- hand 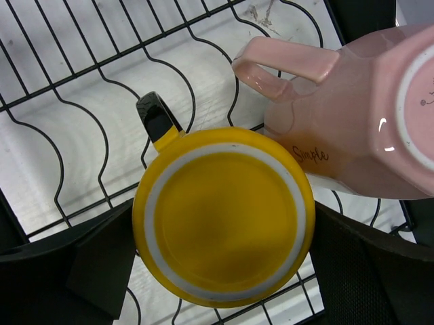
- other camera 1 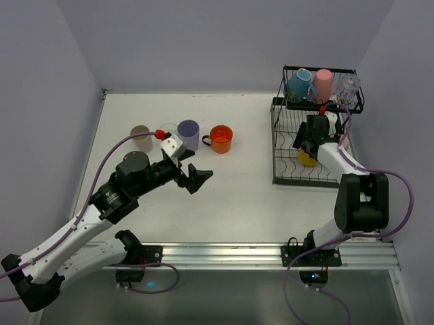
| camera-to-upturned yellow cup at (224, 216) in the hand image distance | 12 cm |
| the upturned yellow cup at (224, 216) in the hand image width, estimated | 8 cm |
